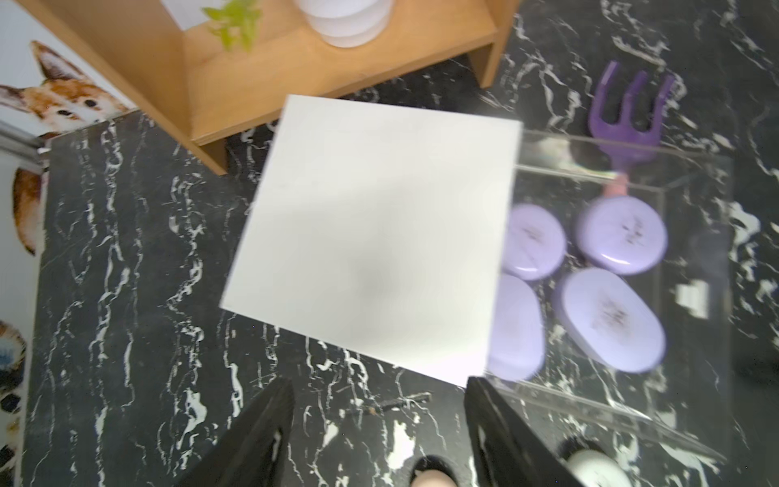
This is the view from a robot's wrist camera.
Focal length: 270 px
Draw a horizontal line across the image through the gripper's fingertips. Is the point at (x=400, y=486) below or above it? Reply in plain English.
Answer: In the image, the point at (x=400, y=486) is below the gripper's fingertips.
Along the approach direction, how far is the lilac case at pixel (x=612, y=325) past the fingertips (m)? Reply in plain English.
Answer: Along the gripper's pointing direction, the lilac case at pixel (x=612, y=325) lies ahead of the fingertips by 0.058 m.
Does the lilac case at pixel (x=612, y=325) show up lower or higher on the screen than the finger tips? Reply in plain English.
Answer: In the 2D image, the lilac case at pixel (x=612, y=325) appears higher than the finger tips.
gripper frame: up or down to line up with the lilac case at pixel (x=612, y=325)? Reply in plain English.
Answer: For pointing at the lilac case at pixel (x=612, y=325), the required vertical shift in the gripper's own frame is down.
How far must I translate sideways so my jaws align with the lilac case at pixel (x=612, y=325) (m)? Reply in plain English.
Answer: Taken left-right from the claw, the lilac case at pixel (x=612, y=325) is located 0.135 m right.
